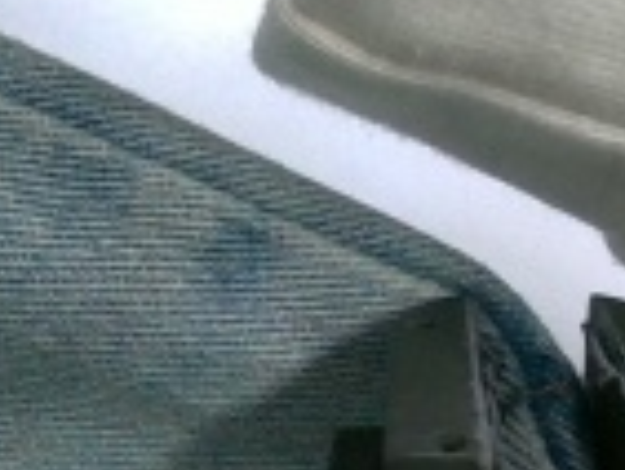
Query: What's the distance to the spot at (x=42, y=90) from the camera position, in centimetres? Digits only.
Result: 11.8
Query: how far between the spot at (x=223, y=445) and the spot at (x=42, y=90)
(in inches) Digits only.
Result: 1.8
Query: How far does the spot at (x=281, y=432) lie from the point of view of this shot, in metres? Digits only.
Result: 0.109
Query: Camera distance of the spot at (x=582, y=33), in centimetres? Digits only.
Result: 9.2
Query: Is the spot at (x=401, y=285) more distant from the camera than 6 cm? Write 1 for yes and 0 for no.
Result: 1
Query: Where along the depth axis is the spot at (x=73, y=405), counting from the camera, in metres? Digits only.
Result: 0.103
